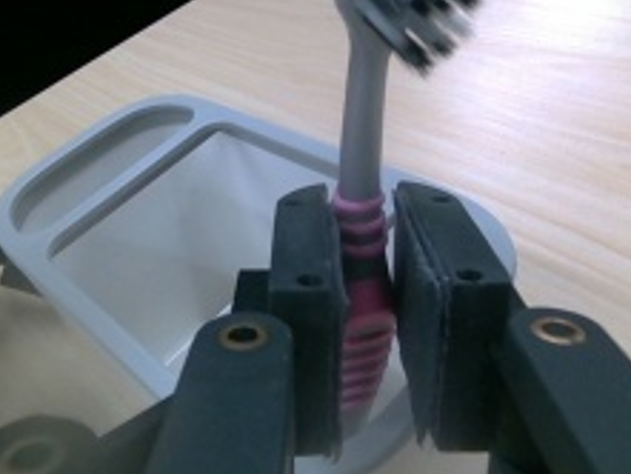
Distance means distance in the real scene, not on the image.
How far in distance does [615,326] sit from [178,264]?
0.559 ft

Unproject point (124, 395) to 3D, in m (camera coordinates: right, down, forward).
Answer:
(-0.084, 0.069, 0.277)

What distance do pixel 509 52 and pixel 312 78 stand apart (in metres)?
0.131

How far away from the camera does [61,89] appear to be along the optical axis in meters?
0.504

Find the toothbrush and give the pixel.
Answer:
(375, 115)

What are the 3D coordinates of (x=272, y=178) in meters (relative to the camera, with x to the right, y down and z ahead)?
(-0.014, -0.019, 0.201)

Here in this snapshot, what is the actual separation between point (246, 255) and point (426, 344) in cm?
16.9

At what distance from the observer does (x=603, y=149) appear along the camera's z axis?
0.313 meters

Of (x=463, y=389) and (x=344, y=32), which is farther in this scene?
(x=344, y=32)

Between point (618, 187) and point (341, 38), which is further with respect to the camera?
point (341, 38)

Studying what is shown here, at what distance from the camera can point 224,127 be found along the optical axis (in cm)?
19.9

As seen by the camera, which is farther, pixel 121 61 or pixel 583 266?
pixel 121 61

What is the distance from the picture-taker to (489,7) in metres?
0.438

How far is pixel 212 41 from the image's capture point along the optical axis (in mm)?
501

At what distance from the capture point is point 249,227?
9.27 inches

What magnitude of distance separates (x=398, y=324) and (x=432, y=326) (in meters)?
0.017

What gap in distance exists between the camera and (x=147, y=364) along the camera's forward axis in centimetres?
13.4

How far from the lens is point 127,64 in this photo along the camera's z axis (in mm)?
510
